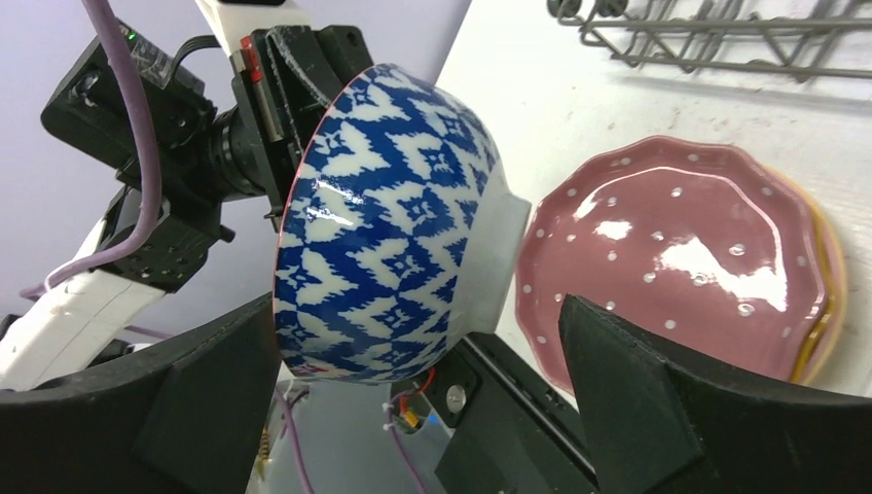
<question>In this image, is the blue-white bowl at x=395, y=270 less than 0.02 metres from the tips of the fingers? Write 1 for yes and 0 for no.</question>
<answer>0</answer>
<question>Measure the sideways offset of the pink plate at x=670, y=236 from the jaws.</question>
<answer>right: 168 millimetres</answer>
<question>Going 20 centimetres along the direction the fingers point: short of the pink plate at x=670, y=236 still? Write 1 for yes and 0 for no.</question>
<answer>0</answer>
